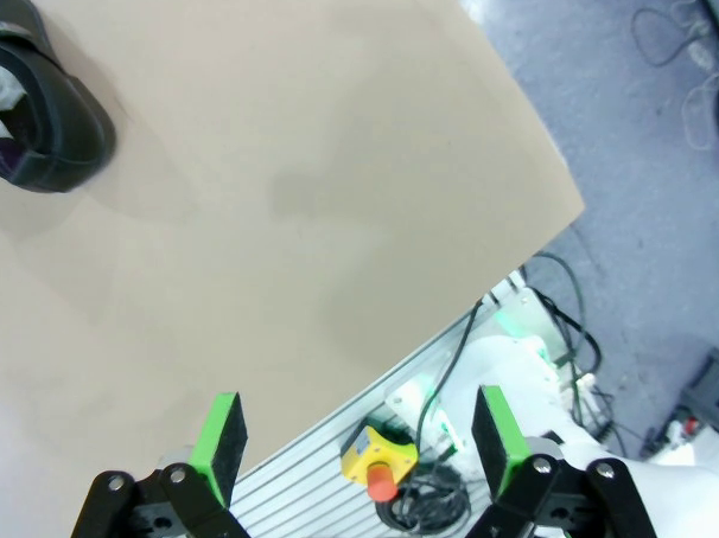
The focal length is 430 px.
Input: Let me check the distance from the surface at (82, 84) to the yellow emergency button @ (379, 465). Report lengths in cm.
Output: Straight line: 53.2 cm.
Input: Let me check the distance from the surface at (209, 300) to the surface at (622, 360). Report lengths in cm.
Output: Straight line: 180.1 cm.
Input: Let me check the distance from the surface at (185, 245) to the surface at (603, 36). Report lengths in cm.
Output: Straight line: 148.1 cm.
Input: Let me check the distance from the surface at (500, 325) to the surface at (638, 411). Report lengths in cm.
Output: Straight line: 178.9 cm.
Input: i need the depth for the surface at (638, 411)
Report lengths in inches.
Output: Looks like 67.8 in.
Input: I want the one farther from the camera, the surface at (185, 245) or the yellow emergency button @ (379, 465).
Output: The yellow emergency button @ (379, 465), by depth.
